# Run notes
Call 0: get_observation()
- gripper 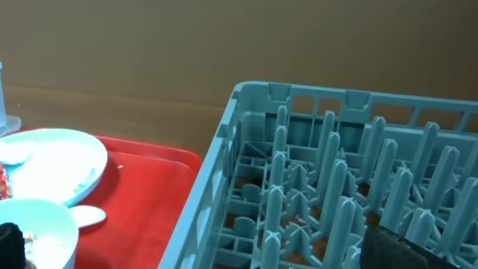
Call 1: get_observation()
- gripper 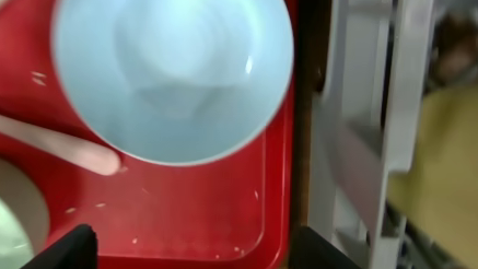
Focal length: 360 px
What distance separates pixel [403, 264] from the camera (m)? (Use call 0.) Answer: 0.08
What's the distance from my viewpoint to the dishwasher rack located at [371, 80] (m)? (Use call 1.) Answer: 0.16
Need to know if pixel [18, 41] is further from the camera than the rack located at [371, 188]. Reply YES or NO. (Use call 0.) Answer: YES.
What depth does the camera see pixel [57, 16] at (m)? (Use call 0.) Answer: 0.60
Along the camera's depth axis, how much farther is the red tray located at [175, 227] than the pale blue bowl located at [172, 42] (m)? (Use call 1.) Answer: 0.05
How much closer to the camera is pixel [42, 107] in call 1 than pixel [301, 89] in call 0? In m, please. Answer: 0.23
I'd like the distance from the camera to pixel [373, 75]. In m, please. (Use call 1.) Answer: 0.16
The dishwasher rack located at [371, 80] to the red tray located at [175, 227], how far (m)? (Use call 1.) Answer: 0.17
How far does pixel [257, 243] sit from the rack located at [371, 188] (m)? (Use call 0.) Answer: 0.14
